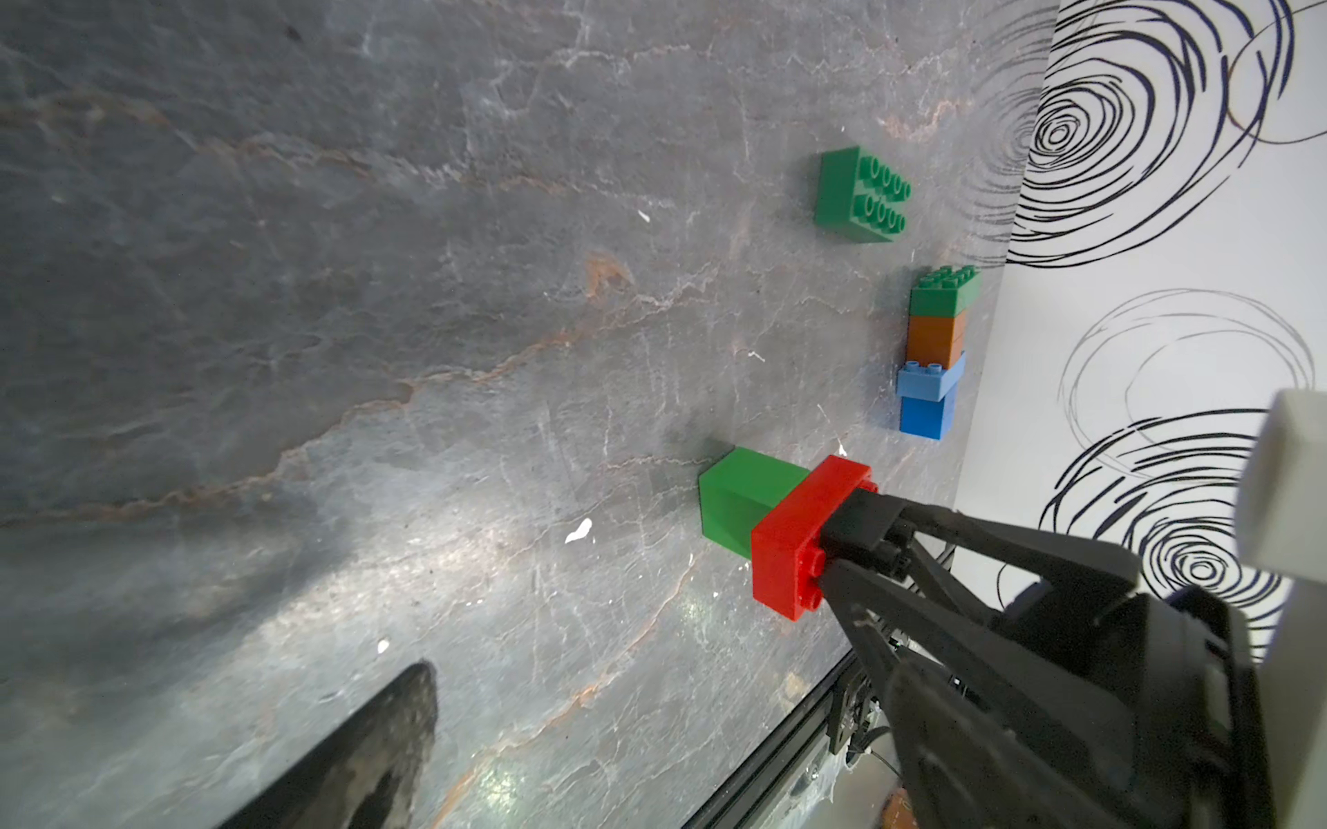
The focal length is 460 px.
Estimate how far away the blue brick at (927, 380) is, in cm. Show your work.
Real size: about 5.3 cm
Opposite edges: (897, 385), (961, 376)
Size in the image = sqrt((961 - 897)^2 + (385 - 376)^2) = 65 px
Depth = focal length * real size / size in the image = 460 * 5.3 / 65 = 37.5 cm
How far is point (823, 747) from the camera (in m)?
0.397
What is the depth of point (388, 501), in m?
0.117
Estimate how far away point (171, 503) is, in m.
0.089
